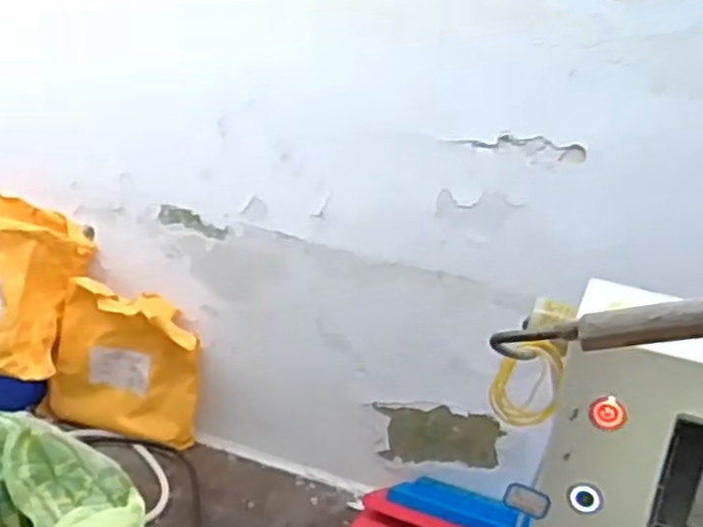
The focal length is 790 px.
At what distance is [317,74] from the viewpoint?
0.762 m

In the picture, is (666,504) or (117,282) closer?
(666,504)

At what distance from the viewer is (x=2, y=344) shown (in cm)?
85.1

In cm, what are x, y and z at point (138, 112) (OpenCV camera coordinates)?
(-22.5, -15.9, 84.3)

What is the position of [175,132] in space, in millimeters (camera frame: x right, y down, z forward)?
(-184, -137, 835)

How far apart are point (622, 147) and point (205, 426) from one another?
1.759 ft

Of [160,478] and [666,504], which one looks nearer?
[666,504]

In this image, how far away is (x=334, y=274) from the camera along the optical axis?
0.807 metres

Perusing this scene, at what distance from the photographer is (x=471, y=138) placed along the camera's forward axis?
0.729 metres

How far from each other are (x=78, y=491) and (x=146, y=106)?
39.7cm

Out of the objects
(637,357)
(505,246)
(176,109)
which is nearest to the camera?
(637,357)

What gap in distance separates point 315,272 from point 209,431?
23.5cm

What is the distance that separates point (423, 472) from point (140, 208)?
16.42 inches

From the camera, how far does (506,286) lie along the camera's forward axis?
0.738 metres

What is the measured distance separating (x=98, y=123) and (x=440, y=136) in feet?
1.255

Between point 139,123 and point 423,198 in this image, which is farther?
point 139,123

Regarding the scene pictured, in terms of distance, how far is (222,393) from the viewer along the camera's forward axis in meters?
0.890

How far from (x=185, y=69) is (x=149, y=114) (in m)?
0.066

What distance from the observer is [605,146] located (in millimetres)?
684

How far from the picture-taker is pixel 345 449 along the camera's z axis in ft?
2.834

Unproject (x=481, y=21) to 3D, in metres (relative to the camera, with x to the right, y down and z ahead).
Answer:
(0.114, -0.212, 0.694)

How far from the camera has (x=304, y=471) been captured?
2.902 feet

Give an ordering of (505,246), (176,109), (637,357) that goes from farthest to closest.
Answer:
(176,109), (505,246), (637,357)
